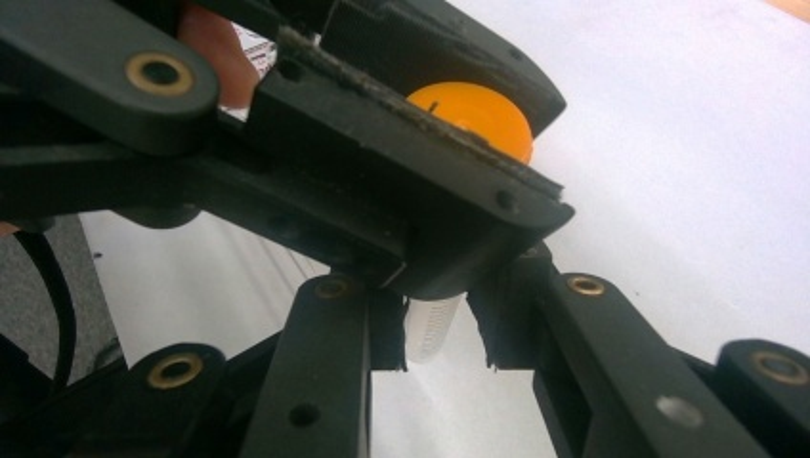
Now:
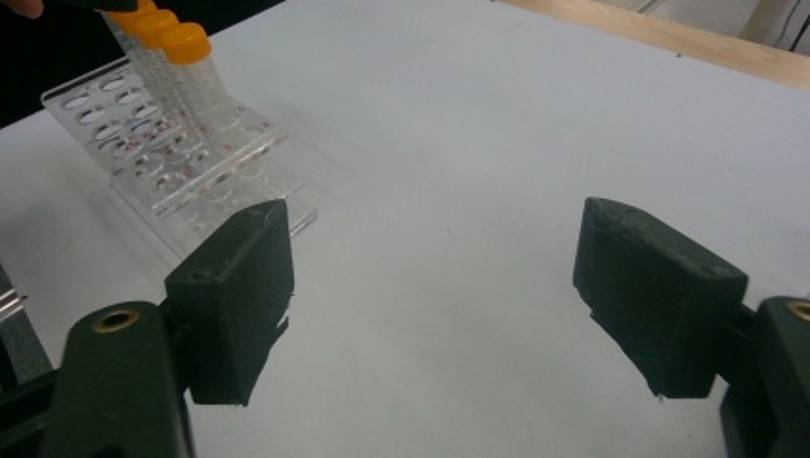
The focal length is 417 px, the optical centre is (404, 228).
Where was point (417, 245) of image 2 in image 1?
hidden
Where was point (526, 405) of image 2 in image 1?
out of view
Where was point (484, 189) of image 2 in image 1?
[683, 245]
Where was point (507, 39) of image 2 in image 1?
[714, 29]
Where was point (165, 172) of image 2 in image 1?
hidden
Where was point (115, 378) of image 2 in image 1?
on the gripper
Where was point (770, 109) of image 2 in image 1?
out of view
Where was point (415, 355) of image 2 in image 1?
out of view
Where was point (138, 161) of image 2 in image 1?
hidden
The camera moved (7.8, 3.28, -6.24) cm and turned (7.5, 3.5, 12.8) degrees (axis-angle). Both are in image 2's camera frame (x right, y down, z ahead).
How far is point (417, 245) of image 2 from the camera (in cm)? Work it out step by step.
Match in image 1: hidden, so can't triangulate
Estimated depth ≈ 25.8 cm
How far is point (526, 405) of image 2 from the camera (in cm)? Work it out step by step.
Match in image 1: out of view, so can't triangulate
Estimated depth ≈ 19.5 cm
